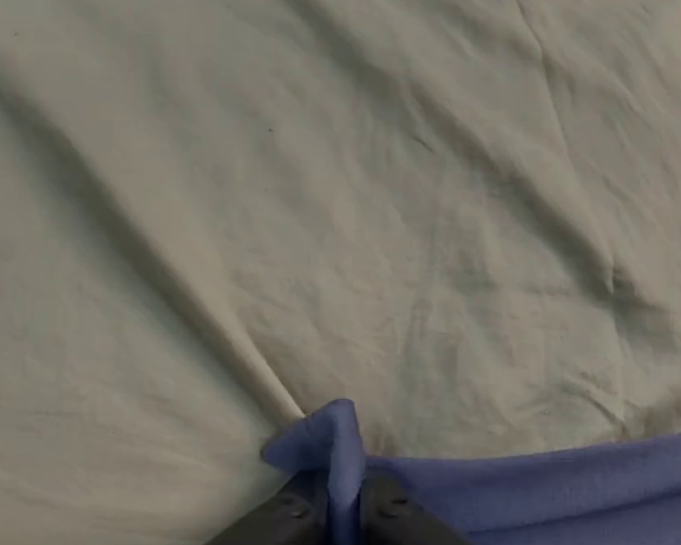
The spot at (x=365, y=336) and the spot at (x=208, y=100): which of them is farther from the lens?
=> Between the spot at (x=365, y=336) and the spot at (x=208, y=100), the one lying at greater depth is the spot at (x=208, y=100).
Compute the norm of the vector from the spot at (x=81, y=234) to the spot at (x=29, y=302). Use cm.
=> Straight-line distance, the spot at (x=81, y=234) to the spot at (x=29, y=302): 2.3 centimeters.
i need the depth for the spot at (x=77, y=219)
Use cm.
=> The spot at (x=77, y=219) is at a depth of 11.4 centimeters.
